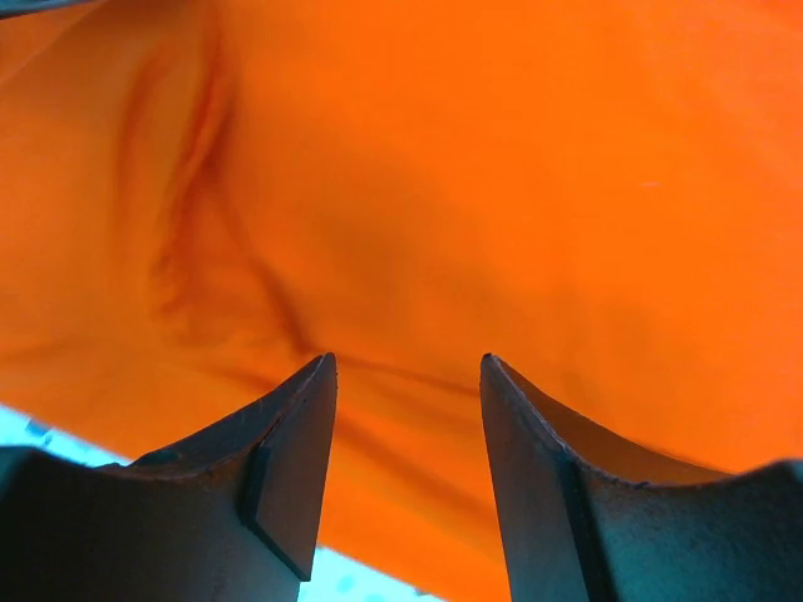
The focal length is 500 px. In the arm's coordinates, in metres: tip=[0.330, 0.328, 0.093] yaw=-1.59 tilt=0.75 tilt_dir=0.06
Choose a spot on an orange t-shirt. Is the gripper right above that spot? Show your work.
Orange t-shirt: at (414, 187)
Where the gripper would land: (421, 325)
Offset right in the image ~ -0.003 m
Offset up in the image ~ 0.062 m
Image right, in the arm's axes = (cos(yaw), sin(yaw)) = (cos(-1.59), sin(-1.59)) = (-0.019, -1.000)
Image up, in the arm's axes = (-sin(yaw), cos(yaw)) = (1.000, -0.019)
Move = offset right * image right + offset up * image up = -0.003 * (-0.019, -1.000) + 0.062 * (1.000, -0.019) = (0.062, 0.002) m
Target = tip + move = (0.330, 0.328) + (0.062, 0.002) = (0.392, 0.330) m
Length of the move = sqrt(0.062**2 + 0.002**2) = 0.062 m
Lined up (within 0.02 m)? 0.062 >= 0.02, so no
